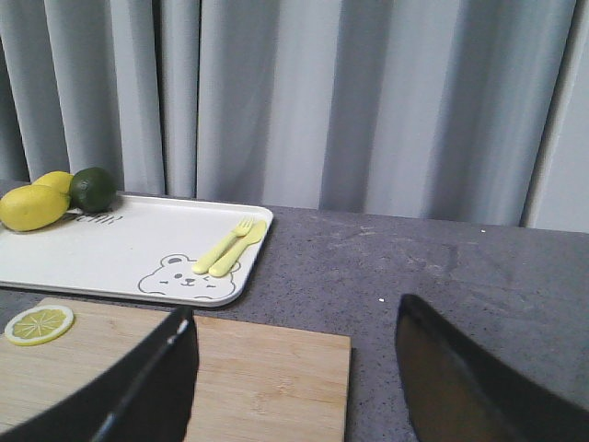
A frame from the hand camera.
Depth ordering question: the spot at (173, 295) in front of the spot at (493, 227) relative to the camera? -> yes
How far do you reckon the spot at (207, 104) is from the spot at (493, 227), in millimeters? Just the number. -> 494
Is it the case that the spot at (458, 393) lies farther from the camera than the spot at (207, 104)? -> no
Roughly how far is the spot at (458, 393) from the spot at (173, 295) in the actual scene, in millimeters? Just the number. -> 472
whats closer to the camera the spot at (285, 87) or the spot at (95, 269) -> spot at (95, 269)
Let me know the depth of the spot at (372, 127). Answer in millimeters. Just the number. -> 741
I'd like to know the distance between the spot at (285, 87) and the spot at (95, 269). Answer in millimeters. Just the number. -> 403
